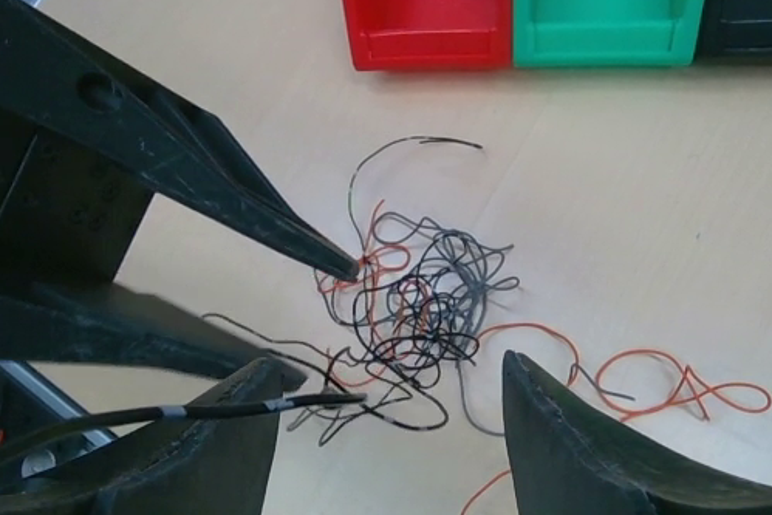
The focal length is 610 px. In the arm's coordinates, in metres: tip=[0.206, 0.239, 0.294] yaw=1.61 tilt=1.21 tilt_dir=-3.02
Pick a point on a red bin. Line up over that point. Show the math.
Red bin: pixel (427, 0)
Going straight down, the gripper lands at: (496, 448)
Offset right in the image: about -0.033 m
Offset up in the image: about 0.350 m
Image right, in the arm's axes = (cos(yaw), sin(yaw)) = (cos(1.61), sin(1.61)) = (-0.039, 0.999)
Image up, in the arm's axes = (-sin(yaw), cos(yaw)) = (-0.999, -0.039)
Move = offset right * image right + offset up * image up = -0.033 * (-0.039, 0.999) + 0.350 * (-0.999, -0.039) = (-0.348, -0.047) m
New position = tip + move = (0.206, 0.239) + (-0.348, -0.047) = (-0.142, 0.192) m
Distance to move = sqrt((-0.348)^2 + (-0.047)^2) = 0.351 m
Lined up before moving (within 0.02 m)? 0.351 >= 0.02, so no
